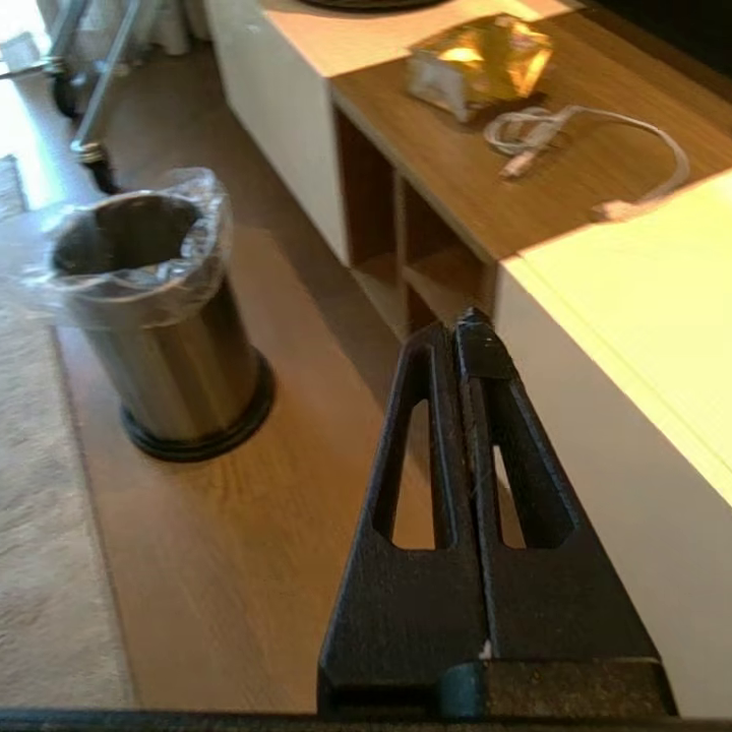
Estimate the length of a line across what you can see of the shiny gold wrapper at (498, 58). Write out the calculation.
True span ~ 15.8 cm
Endpoints: (411, 93), (549, 38)
Apparent span = sqrt((549 - 411)**2 + (93 - 38)**2) = 149 px
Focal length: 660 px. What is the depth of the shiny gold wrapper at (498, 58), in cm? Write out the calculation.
Distance = focal length * true span / apparent span = 660 * 15.8 / 149 = 70.0 cm
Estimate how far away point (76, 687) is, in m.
0.731
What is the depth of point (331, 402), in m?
0.981
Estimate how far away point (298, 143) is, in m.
0.990
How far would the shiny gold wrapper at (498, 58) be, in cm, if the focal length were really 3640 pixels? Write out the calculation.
Distance = focal length * true span / apparent span = 3640 * 15.8 / 149 = 386.0 cm
